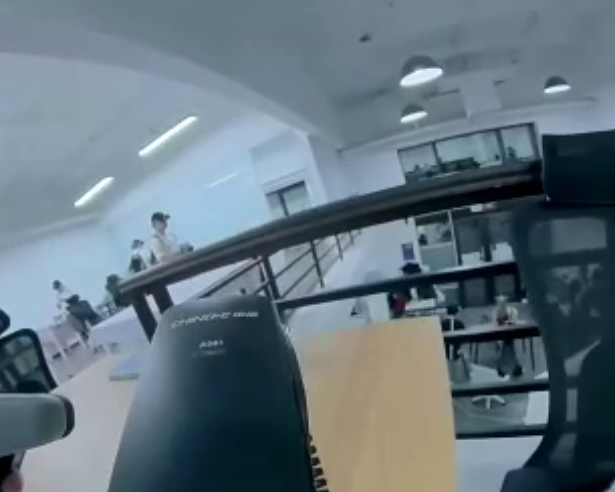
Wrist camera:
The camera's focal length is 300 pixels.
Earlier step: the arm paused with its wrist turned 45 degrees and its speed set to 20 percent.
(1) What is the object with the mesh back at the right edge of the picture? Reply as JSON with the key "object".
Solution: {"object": "office chair"}
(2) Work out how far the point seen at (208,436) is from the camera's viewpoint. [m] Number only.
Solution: 0.07
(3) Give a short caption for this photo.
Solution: Tilted view of a busy open-plan office
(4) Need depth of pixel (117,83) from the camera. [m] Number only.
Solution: 3.44
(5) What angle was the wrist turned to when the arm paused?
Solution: The wrist was turned to 45 degrees.
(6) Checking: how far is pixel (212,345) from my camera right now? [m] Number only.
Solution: 0.10
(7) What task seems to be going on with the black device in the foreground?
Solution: The camera seems to be up close to a black corded device on a desk, perhaps to handle it.
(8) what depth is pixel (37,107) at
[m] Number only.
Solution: 2.83
